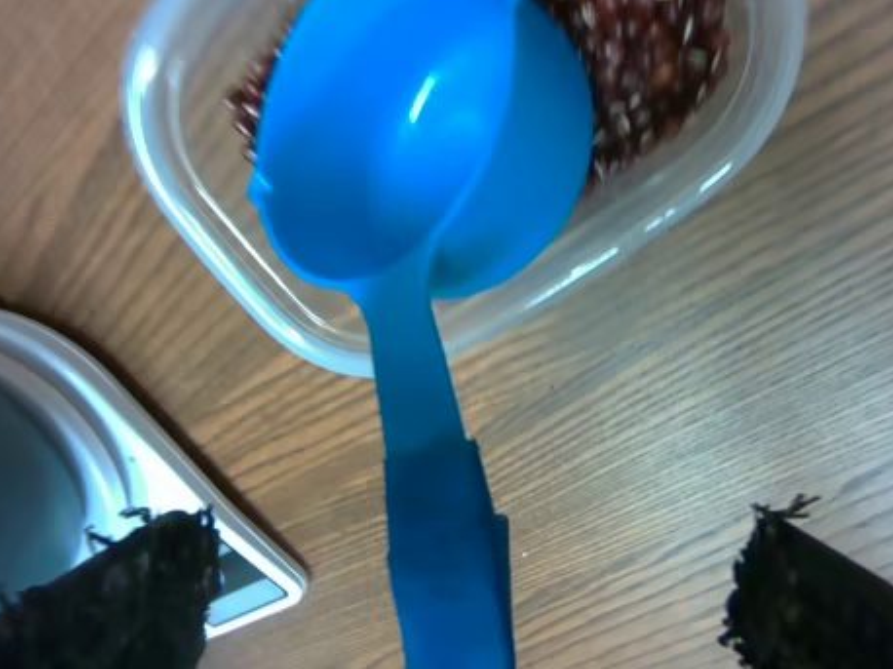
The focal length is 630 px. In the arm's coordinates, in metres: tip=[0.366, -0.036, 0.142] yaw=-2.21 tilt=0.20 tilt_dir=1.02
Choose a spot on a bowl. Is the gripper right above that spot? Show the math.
Bowl: pixel (221, 8)
Where the gripper would land: (502, 484)
Gap right in the image ≈ -0.085 m
Gap up in the image ≈ 0.073 m
Image right, in the arm's axes = (cos(yaw), sin(yaw)) = (cos(-2.21), sin(-2.21)) = (-0.597, -0.803)
Image up, in the arm's axes = (-sin(yaw), cos(yaw)) = (0.803, -0.597)
Move = gap right * image right + gap up * image up = -0.085 * (-0.597, -0.803) + 0.073 * (0.803, -0.597) = (0.109, 0.025) m
New position = tip + move = (0.366, -0.036) + (0.109, 0.025) = (0.475, -0.011) m
Distance to move = sqrt(0.109^2 + 0.025^2) = 0.112 m
Lined up (within 0.02 m)? 0.112 >= 0.02, so no
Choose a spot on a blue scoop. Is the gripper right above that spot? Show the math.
Blue scoop: pixel (420, 174)
Where the gripper would land: (502, 484)
Gap right in the image ≈ -0.042 m
Gap up in the image ≈ 0.030 m
Image right, in the arm's axes = (cos(yaw), sin(yaw)) = (cos(-2.21), sin(-2.21)) = (-0.597, -0.803)
Image up, in the arm's axes = (-sin(yaw), cos(yaw)) = (0.803, -0.597)
Move = gap right * image right + gap up * image up = -0.042 * (-0.597, -0.803) + 0.030 * (0.803, -0.597) = (0.049, 0.016) m
New position = tip + move = (0.366, -0.036) + (0.049, 0.016) = (0.415, -0.020) m
Distance to move = sqrt(0.049^2 + 0.016^2) = 0.052 m
Lined up (within 0.02 m)? 0.052 >= 0.02, so no
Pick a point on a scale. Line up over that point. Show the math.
Scale: pixel (133, 467)
Where the gripper would land: (502, 484)
Gap right in the image ≈ -0.196 m
Gap up in the image ≈ -0.122 m (measured in the arm's xy plane; from this camera angle, the point appears above the landing spot)
Image right, in the arm's axes = (cos(yaw), sin(yaw)) = (cos(-2.21), sin(-2.21)) = (-0.597, -0.803)
Image up, in the arm's axes = (-sin(yaw), cos(yaw)) = (0.803, -0.597)
Move = gap right * image right + gap up * image up = -0.196 * (-0.597, -0.803) + (-0.122) * (0.803, -0.597) = (0.019, 0.230) m
New position = tip + move = (0.366, -0.036) + (0.019, 0.230) = (0.385, 0.194) m
Distance to move = sqrt(0.019^2 + 0.230^2) = 0.231 m
Lined up before the move (within 0.02 m)? 0.231 >= 0.02, so no
